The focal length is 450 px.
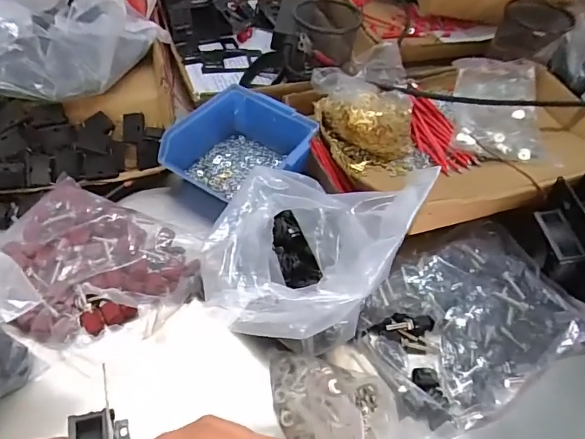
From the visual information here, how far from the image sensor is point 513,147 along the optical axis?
0.58m

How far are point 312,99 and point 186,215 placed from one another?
21.3 centimetres

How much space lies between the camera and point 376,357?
39.3 cm

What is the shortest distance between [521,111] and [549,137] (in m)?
0.06

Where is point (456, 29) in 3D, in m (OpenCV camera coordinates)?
(0.263, -0.306, 0.766)

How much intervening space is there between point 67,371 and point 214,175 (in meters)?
0.25

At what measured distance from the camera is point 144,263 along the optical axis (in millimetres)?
410

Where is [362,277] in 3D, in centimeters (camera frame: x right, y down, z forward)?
(4.6, 3.9, 30.7)

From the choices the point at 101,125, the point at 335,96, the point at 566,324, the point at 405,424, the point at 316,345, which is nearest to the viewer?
the point at 405,424

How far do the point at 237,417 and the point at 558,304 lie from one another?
0.989ft

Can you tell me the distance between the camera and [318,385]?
367 mm

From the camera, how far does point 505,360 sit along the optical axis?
15.75 inches

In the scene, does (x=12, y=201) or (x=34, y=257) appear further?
(x=12, y=201)

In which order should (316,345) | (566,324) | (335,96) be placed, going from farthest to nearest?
(335,96)
(566,324)
(316,345)

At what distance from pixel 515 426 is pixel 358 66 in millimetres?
434

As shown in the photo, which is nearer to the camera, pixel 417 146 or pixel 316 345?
pixel 316 345

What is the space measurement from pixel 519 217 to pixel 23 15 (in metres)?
0.53

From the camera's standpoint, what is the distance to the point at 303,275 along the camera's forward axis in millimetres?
395

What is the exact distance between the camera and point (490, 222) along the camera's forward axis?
49.4 cm

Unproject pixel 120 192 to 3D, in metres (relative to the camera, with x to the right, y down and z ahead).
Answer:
(-0.187, -0.029, 0.475)

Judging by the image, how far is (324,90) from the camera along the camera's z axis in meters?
0.57

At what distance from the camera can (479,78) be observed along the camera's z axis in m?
0.60

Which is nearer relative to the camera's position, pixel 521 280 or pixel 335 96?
pixel 521 280
